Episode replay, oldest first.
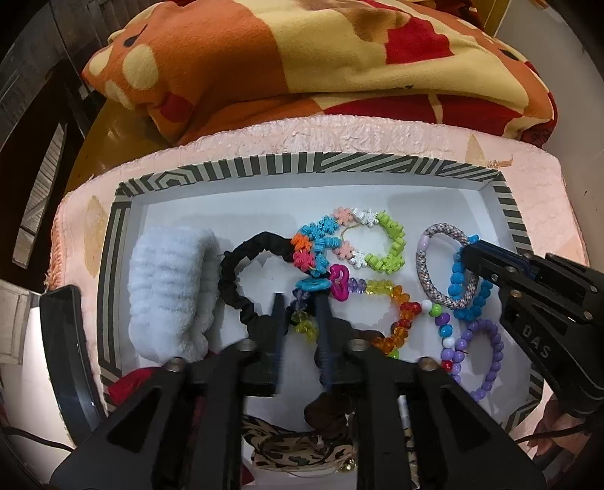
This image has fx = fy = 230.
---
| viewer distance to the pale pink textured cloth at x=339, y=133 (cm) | 15 |
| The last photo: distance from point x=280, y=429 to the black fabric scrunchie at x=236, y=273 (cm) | 10 |
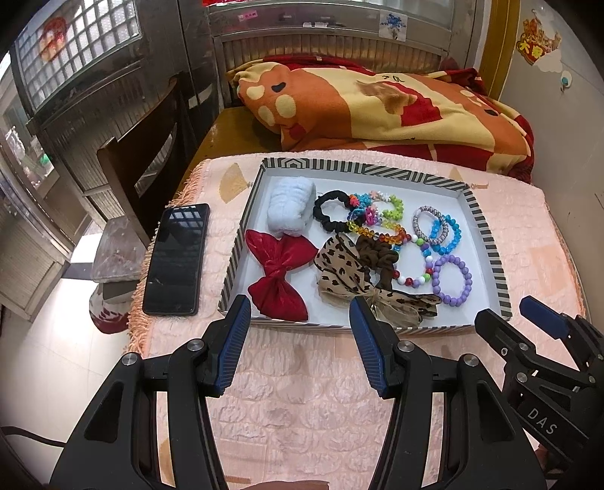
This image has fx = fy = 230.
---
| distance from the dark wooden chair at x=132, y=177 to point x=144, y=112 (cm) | 41 |
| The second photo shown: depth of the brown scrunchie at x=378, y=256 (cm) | 24 |
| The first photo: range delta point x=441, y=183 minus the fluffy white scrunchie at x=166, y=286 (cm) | 7 |
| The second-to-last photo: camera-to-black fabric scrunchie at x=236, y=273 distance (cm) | 14 |
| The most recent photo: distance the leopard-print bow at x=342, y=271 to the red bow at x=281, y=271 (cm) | 6 |
